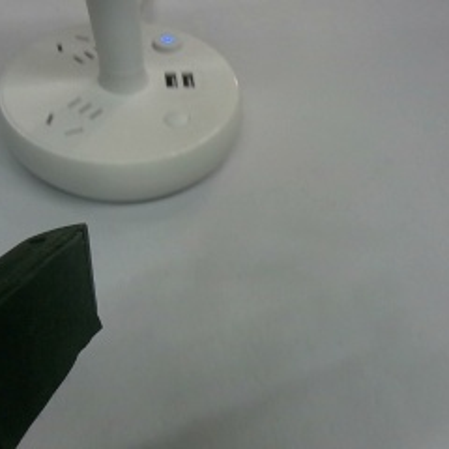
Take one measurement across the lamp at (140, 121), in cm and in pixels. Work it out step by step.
Physical span ≈ 11.6 cm
Edge pixels: (26, 49), (214, 169)
Span in the image = √((214 - 26)² + (169 - 49)²) = 223 px
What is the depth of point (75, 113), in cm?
18.4
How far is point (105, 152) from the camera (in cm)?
17.4
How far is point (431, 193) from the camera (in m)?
0.227
